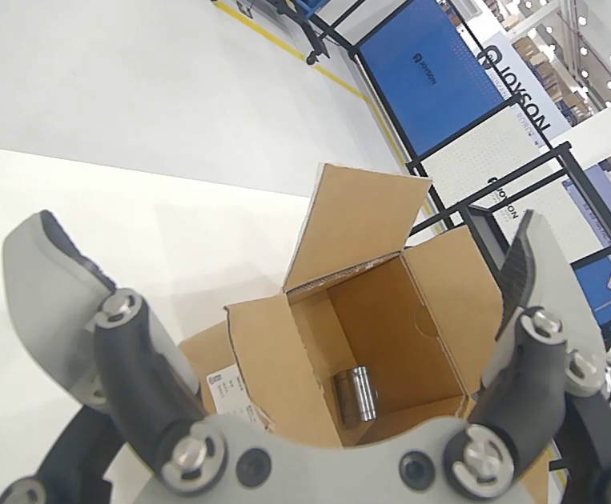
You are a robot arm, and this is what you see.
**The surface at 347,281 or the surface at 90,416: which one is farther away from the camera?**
the surface at 347,281

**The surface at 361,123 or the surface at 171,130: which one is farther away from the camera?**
the surface at 361,123

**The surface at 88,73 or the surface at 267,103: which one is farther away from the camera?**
the surface at 267,103

